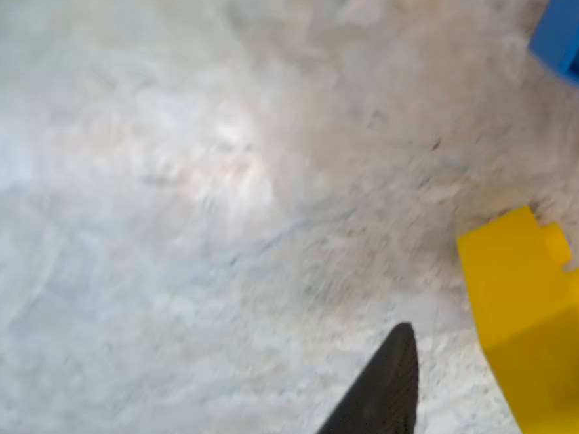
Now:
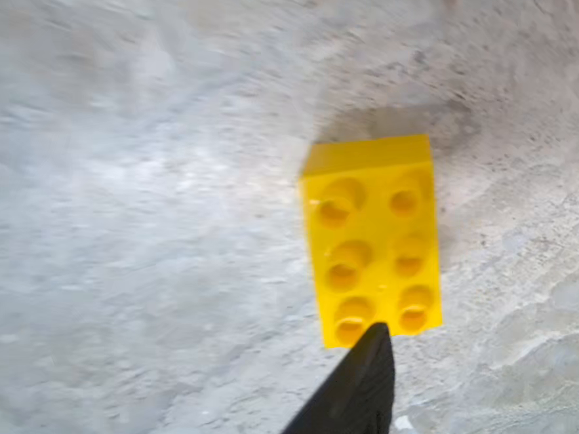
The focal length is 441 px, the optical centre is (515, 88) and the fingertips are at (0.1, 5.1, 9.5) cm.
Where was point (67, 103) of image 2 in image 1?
[144, 232]
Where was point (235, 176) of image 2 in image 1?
[315, 315]
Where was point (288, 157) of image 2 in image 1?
[376, 299]
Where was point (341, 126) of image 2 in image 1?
[438, 270]
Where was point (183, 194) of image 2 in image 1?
[254, 332]
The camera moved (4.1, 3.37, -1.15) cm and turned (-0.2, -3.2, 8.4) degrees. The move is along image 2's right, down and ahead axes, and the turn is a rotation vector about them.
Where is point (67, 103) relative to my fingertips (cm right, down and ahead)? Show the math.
In image 1: (144, 232)
Lens distortion: small
Corrected for the turn = (144, 232) rotated by (0.2, 3.2, -8.4) degrees = (208, 273)
Parallax in y = 273 − 103 = 170 px
Pixels from centre = 273 − 88 = 185 px
Depth = (focal length × move down − pixels from centre × move ahead) ÷ parallax = (441 × 3.37 − 185 × (-1.15)) ÷ 170 = (1486.17 − (-212.75)) ÷ 170 = 1698.92 ÷ 170 = 10.0 cm
Right of the camera = (x − centre x) × depth ÷ focal length = (67 − 515) × 10.0 ÷ 441 = -10.2 cm
Down from the camera = (y − centre y) × depth ÷ focal length = (103 − 88) × 10.0 ÷ 441 = 0.3 cm
From the fingertips = (right, down, depth) − fingertips = (-10.2, 0.3, 10.0) − (0.1, 5.1, 9.5) = (-10.3, -4.8, 0.5) cm
If I closed now, would that point be between the fingertips? no
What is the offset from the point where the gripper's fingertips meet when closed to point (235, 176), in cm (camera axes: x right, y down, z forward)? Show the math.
In image 1: (315, 315)
Lens distortion: small
Corrected for the turn = (315, 315) rotated by (0.2, 3.2, -8.4) degrees = (378, 333)
Parallax in y = 333 − 176 = 157 px
Pixels from centre = 333 − 88 = 245 px
Depth = (focal length × move down − pixels from centre × move ahead) ÷ parallax = (441 × 3.37 − 245 × (-1.15)) ÷ 157 = (1486.17 − (-281.75)) ÷ 157 = 1767.92 ÷ 157 = 11.3 cm
Right of the camera ≈ -7.1 cm
Down from the camera ≈ 2.1 cm
From the fingertips = (right, down, depth) − fingertips = (-7.1, 2.1, 11.3) − (0.1, 5.1, 9.5) = (-7.2, -3.0, 1.8) cm
If I closed now, would that point be between the fingertips? no
